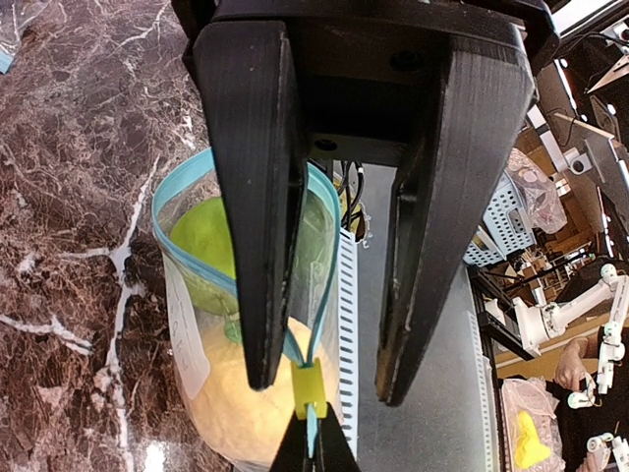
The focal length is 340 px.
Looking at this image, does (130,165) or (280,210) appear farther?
(130,165)

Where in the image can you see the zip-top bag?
(182, 295)

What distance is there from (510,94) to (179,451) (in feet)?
0.77

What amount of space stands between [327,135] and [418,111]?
0.098ft

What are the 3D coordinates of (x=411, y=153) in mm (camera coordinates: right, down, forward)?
(30, -23, 90)

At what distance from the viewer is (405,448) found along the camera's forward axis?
30.6cm

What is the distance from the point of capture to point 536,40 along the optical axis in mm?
63

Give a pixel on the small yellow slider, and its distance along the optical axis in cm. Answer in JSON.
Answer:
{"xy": [309, 388], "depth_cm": 7.9}

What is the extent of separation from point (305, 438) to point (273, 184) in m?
0.06

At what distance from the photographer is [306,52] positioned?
2.71 inches

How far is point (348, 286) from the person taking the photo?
360 millimetres

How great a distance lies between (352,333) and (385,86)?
283mm

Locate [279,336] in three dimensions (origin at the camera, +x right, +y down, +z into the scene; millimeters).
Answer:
(-6, 23, 76)

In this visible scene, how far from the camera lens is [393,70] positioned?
70 millimetres

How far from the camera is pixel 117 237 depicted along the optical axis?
211mm

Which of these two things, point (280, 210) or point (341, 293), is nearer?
point (280, 210)

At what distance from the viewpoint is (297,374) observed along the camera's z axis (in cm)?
8.0

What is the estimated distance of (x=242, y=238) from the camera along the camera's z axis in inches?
2.54

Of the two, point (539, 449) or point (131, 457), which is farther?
point (539, 449)
